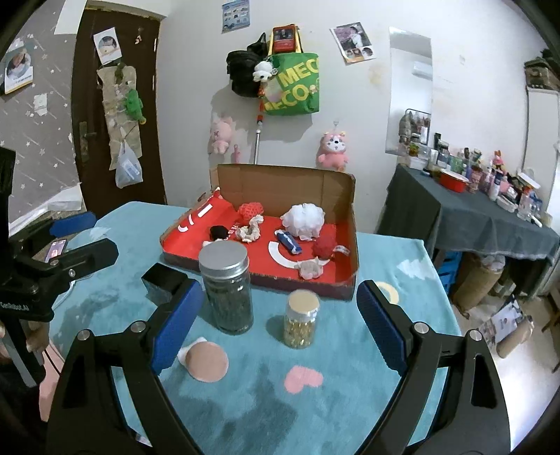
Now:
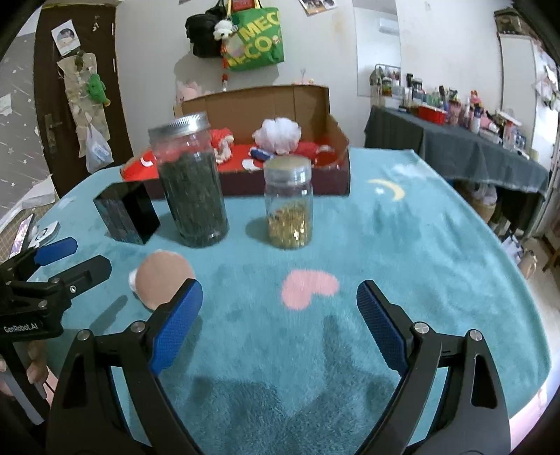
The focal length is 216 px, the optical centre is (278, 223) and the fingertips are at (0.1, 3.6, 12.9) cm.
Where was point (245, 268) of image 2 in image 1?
[263, 359]
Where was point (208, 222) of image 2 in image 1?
[240, 323]
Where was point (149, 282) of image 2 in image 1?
[197, 363]
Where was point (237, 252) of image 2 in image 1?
[258, 345]
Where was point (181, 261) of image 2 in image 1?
[219, 350]
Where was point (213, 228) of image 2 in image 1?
[243, 325]
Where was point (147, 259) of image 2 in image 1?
[194, 345]
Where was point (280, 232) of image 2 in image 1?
[291, 338]
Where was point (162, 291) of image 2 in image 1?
[205, 372]
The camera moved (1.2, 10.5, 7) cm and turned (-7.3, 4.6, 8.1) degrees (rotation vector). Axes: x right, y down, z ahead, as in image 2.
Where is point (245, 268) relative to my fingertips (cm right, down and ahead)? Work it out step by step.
In image 1: (263, 359)
Lens distortion: too large to triangulate
Estimated depth ≈ 18.5 cm
Right of the camera = (x - centre x) * depth / focal length = (245 - 278) * 18.5 / 216 = -2.8 cm
Down from the camera = (y - centre y) * depth / focal length = (268 - 223) * 18.5 / 216 = 3.9 cm
From the fingertips = (right, down, depth) - fingertips = (-2.8, 3.9, 18.5) - (0.1, 3.6, 12.9) = (-2.9, 0.3, 5.6) cm
Between the fingers? no
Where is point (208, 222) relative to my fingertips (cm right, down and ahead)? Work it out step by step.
In image 1: (240, 323)
Lens distortion: too large to triangulate
Estimated depth ≈ 20.0 cm
Right of the camera ≈ -6.7 cm
Down from the camera ≈ -0.1 cm
From the fingertips = (right, down, depth) - fingertips = (-6.7, -0.1, 20.0) - (0.1, 3.6, 12.9) = (-6.8, -3.7, 7.1) cm
Between the fingers? no
